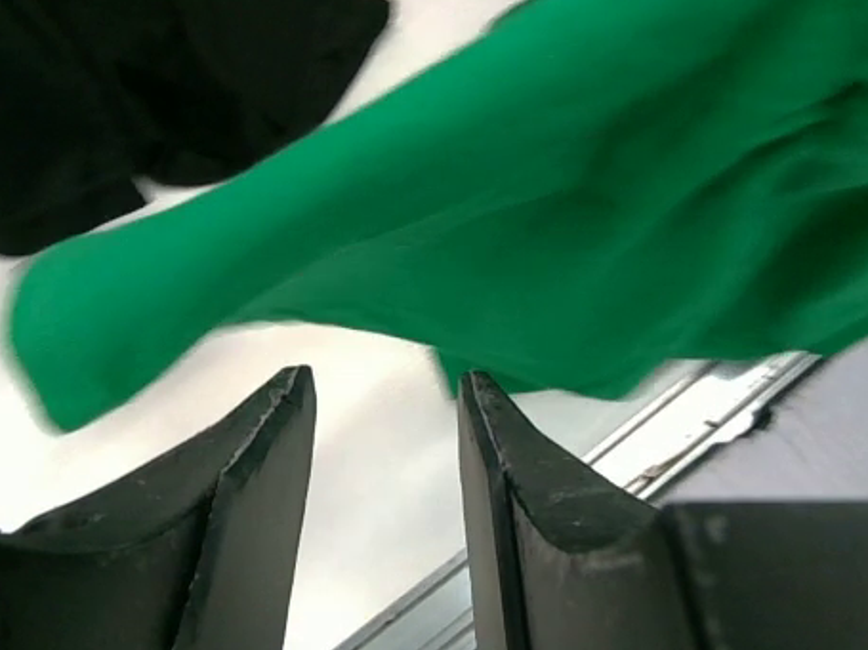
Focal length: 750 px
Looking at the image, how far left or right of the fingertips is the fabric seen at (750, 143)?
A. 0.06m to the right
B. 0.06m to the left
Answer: A
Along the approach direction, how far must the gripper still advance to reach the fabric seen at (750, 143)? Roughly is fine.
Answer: 0.02m
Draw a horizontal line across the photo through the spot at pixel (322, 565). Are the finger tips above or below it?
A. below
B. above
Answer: B
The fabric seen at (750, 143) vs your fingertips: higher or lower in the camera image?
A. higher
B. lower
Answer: A
